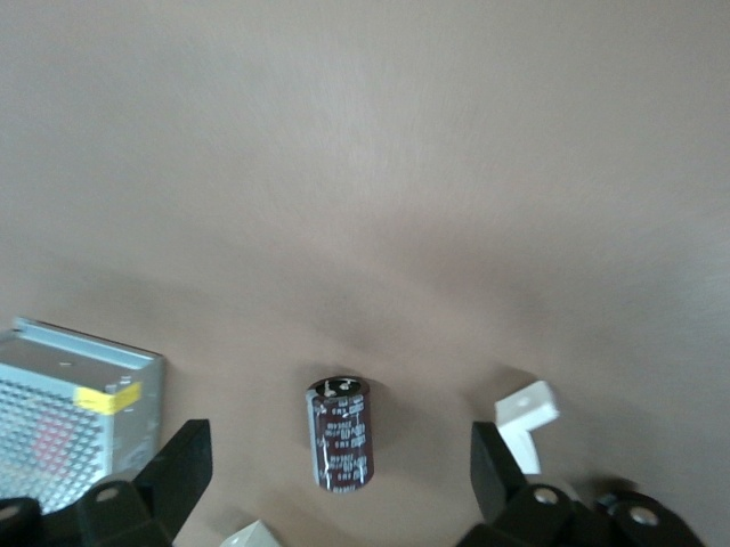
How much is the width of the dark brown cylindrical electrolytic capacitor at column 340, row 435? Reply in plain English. Close to 2.8 cm.
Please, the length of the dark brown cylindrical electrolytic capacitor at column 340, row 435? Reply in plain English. close to 5.3 cm
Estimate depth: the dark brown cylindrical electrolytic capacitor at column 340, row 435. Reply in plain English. Roughly 20.0 cm.
